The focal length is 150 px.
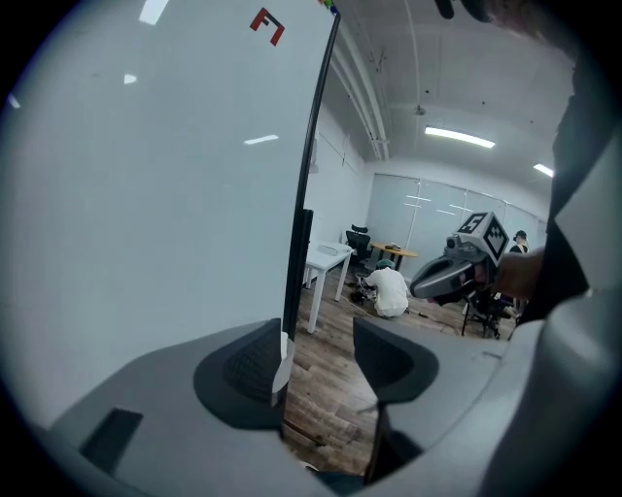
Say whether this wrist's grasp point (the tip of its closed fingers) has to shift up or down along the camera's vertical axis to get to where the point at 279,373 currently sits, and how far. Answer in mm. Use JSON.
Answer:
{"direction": "down", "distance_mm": 151}

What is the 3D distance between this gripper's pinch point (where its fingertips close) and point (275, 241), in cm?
13.8

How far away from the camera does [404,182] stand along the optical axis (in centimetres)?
292.4

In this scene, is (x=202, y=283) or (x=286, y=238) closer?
(x=202, y=283)

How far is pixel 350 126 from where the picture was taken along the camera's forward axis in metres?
2.222

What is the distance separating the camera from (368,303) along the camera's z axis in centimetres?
207.3

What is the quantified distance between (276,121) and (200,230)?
0.159 metres

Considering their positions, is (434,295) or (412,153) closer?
(434,295)

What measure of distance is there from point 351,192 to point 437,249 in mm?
2350

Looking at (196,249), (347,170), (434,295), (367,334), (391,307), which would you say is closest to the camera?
(367,334)

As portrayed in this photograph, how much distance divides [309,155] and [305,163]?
18 mm

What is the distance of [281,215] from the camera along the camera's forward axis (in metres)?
0.211

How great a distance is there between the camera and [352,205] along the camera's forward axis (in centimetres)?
310.6

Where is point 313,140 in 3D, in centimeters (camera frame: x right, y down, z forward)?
(0.1, -18.7, 22.0)

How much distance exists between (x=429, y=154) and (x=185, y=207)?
426.7 centimetres

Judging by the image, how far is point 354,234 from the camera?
9.830 feet

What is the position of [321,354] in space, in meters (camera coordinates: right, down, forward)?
(0.076, 0.947, 1.137)

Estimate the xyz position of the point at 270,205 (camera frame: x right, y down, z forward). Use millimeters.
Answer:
(-56, -58, 187)

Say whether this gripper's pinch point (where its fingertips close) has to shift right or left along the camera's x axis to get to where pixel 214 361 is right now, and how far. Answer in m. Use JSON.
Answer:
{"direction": "left", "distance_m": 0.046}

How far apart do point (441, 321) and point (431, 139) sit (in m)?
3.792

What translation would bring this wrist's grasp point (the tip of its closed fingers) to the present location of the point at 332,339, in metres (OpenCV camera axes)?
(0.195, 0.864, 1.226)

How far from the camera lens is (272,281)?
231 mm

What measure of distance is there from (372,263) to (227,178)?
3.578 m

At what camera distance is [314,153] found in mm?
295

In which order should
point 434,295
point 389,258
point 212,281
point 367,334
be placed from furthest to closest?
point 389,258 > point 434,295 > point 212,281 > point 367,334

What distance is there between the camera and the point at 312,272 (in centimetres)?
224.0

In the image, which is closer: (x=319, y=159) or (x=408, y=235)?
(x=319, y=159)
